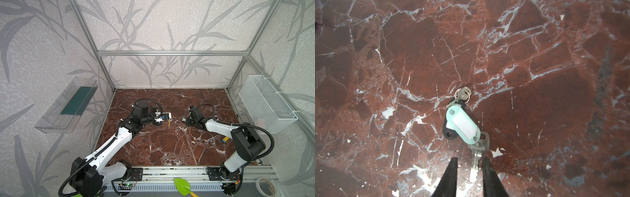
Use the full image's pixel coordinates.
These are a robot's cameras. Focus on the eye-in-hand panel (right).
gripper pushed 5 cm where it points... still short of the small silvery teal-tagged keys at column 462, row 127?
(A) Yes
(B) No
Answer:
B
